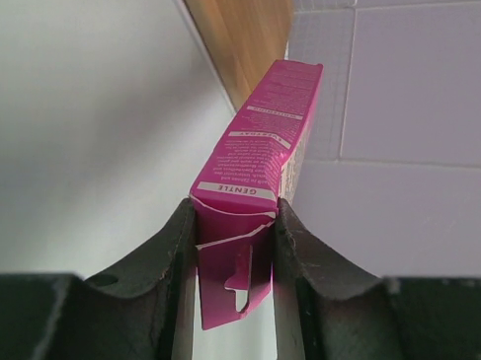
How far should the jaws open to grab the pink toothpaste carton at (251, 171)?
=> 0.028 m
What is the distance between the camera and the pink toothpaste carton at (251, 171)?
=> 0.138 m
